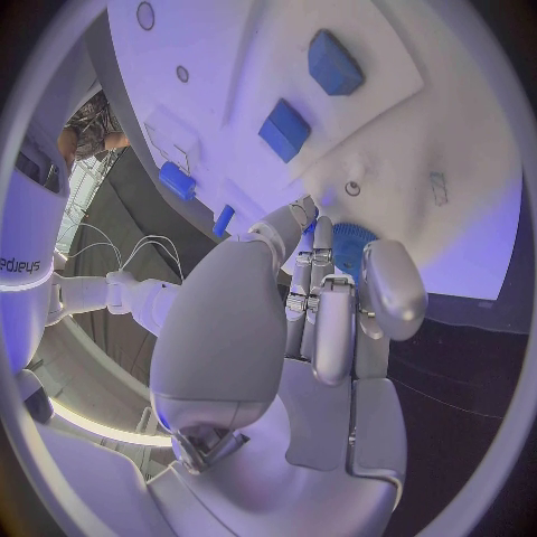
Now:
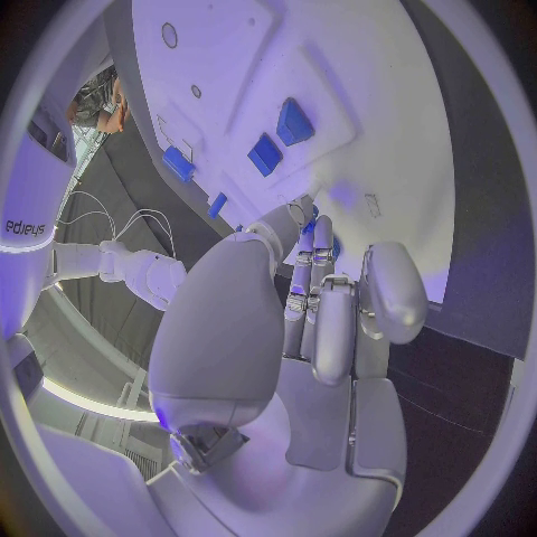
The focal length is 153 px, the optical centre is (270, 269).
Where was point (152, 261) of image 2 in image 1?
[159, 290]
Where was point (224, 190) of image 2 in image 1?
[230, 202]
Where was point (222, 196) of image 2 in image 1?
[228, 209]
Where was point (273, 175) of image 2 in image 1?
[297, 161]
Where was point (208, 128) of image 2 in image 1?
[203, 122]
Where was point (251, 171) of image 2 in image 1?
[263, 166]
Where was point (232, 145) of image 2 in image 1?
[234, 138]
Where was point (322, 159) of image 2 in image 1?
[370, 127]
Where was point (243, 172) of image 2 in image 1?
[252, 173]
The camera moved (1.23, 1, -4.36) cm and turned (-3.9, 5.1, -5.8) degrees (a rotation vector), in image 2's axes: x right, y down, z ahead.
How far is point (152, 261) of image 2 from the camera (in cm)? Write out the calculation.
Match in image 1: (159, 290)
Lens distortion: too large to triangulate
Depth ≈ 31.9 cm
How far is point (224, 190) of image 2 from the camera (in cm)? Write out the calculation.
Match in image 1: (230, 202)
Lens distortion: too large to triangulate
Depth ≈ 22.5 cm
